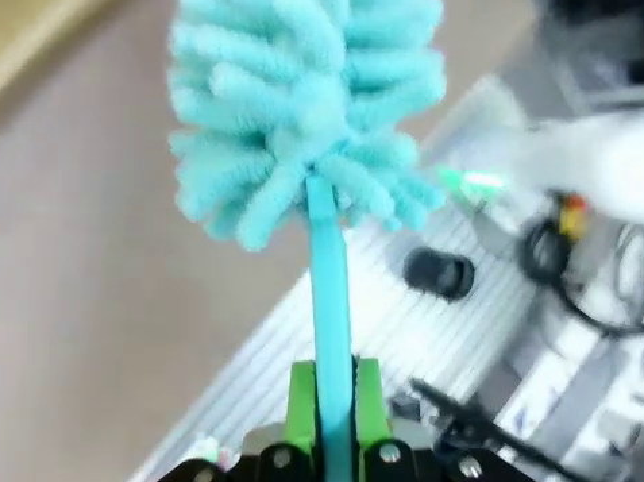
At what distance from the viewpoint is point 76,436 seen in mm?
520

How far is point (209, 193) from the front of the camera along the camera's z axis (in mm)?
137

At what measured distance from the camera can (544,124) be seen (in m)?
0.72

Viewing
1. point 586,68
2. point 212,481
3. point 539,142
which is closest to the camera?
point 212,481

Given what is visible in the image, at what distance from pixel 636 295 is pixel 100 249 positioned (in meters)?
1.07

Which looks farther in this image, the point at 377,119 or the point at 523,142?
the point at 523,142

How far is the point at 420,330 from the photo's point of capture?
0.88 m

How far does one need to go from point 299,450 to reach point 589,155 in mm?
651

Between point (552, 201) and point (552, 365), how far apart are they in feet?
1.07

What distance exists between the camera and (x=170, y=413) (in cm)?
56.6

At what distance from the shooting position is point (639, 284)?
0.96 metres

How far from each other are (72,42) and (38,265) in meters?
0.26

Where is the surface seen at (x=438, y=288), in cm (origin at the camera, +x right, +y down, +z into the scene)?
(19.3, 7.8, 79.7)

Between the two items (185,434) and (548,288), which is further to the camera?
(548,288)

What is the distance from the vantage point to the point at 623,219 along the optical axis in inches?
21.62

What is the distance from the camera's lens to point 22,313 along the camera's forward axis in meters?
0.48

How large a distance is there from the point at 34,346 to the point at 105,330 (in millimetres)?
91

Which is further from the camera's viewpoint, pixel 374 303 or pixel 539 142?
pixel 374 303

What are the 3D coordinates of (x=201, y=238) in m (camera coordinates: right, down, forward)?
(-0.140, -0.004, 0.561)

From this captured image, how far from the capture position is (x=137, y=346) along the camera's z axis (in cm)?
54.3

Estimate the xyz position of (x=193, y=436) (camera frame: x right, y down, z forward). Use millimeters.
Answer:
(-206, 312, 723)

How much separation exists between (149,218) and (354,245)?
1.209ft

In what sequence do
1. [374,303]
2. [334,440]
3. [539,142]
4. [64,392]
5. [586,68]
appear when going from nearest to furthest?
[334,440] → [64,392] → [539,142] → [374,303] → [586,68]
